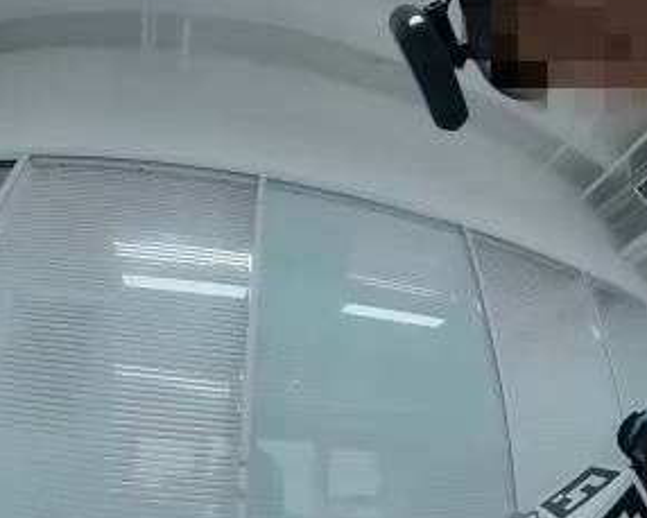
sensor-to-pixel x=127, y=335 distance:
3.3 ft
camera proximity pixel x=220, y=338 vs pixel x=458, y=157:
pixel x=220, y=338
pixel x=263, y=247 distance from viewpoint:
4.5 ft
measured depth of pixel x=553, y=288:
6.4 ft
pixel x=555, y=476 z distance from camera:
3.9 ft
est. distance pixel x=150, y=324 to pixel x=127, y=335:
0.3 ft
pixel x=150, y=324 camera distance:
3.4 ft
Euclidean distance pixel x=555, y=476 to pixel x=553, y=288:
3.7 ft
